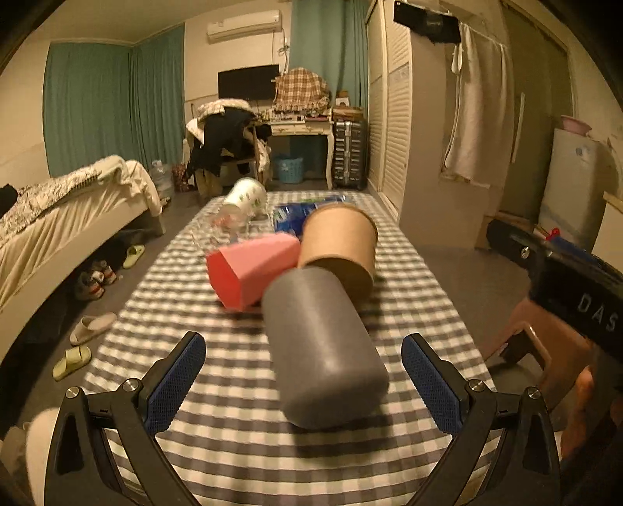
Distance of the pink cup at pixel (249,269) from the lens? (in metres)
0.216 m

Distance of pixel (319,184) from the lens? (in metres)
2.481 m

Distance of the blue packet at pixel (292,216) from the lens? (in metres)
0.296 m

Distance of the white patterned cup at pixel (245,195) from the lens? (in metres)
0.395 m

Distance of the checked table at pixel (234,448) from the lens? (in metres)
0.125 m

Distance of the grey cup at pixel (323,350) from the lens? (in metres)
0.126 m

